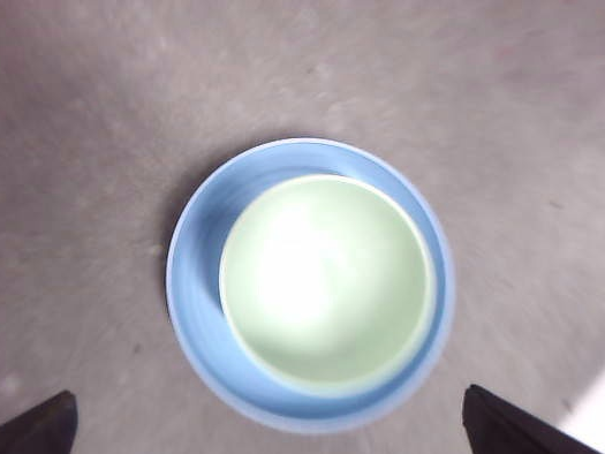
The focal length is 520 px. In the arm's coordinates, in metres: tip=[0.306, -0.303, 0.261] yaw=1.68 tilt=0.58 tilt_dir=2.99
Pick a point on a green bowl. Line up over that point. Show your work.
Green bowl: at (324, 280)
Where the gripper would land: (217, 390)
Gap right in the picture: about 0.076 m
Gap up in the picture: about 0.077 m
Picture right, in the arm's axes = (cos(yaw), sin(yaw)) = (cos(1.68), sin(1.68)) = (-0.109, 0.994)
Picture up, in the arm's axes = (-sin(yaw), cos(yaw)) = (-0.994, -0.109)
Move = gap right * picture right + gap up * picture up = 0.076 * (-0.109, 0.994) + 0.077 * (-0.994, -0.109) = (-0.085, 0.067) m
Target = tip + move = (0.306, -0.303) + (-0.085, 0.067) = (0.221, -0.236) m
Distance to move = sqrt((-0.085)^2 + 0.067^2) = 0.108 m
Already lined up (within 0.02 m)? 0.108 >= 0.02, so no
